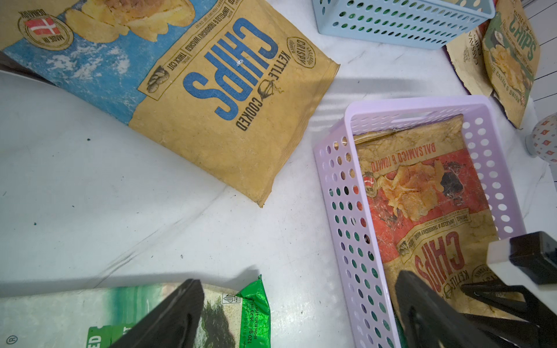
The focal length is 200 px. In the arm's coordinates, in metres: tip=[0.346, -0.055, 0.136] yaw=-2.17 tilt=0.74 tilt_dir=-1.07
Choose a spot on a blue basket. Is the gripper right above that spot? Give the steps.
Blue basket: pixel (414, 23)
Where the gripper would land: (244, 246)
Error right in the image ≈ 0.225 m
Error up in the image ≈ 0.283 m
Image right, in the arm's axes = (cos(yaw), sin(yaw)) = (cos(-2.17), sin(-2.17)) = (-0.564, -0.826)
Image up, in the arm's axes = (-sin(yaw), cos(yaw)) = (0.826, -0.564)
Move = error right × image right + error up × image up = 0.225 × (-0.564, -0.826) + 0.283 × (0.826, -0.564) = (0.107, -0.345) m
Target = tip + move = (0.346, -0.055) + (0.107, -0.345) = (0.453, -0.400) m
Distance to move = √(0.107² + (-0.345)²) = 0.361 m
Lined up (within 0.02 m)? 0.361 ≥ 0.02, so no
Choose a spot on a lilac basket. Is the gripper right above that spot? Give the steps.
Lilac basket: pixel (380, 115)
Where the gripper would land: (244, 246)
Error right in the image ≈ 0.118 m
Error up in the image ≈ 0.122 m
Image right, in the arm's axes = (cos(yaw), sin(yaw)) = (cos(-2.17), sin(-2.17)) = (-0.564, -0.826)
Image up, in the arm's axes = (-sin(yaw), cos(yaw)) = (0.826, -0.564)
Move = error right × image right + error up × image up = 0.118 × (-0.564, -0.826) + 0.122 × (0.826, -0.564) = (0.034, -0.166) m
Target = tip + move = (0.346, -0.055) + (0.034, -0.166) = (0.380, -0.221) m
Distance to move = √(0.034² + (-0.166)²) = 0.169 m
Lined up (within 0.02 m)? 0.169 ≥ 0.02, so no
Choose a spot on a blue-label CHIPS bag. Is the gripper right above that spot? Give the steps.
Blue-label CHIPS bag: pixel (207, 73)
Where the gripper would land: (244, 246)
Error right in the image ≈ -0.045 m
Error up in the image ≈ 0.158 m
Image right, in the arm's axes = (cos(yaw), sin(yaw)) = (cos(-2.17), sin(-2.17)) = (-0.564, -0.826)
Image up, in the arm's axes = (-sin(yaw), cos(yaw)) = (0.826, -0.564)
Move = error right × image right + error up × image up = -0.045 × (-0.564, -0.826) + 0.158 × (0.826, -0.564) = (0.156, -0.052) m
Target = tip + move = (0.346, -0.055) + (0.156, -0.052) = (0.502, -0.107) m
Distance to move = √(0.156² + (-0.052)²) = 0.164 m
Lined up (within 0.02 m)? 0.164 ≥ 0.02, so no
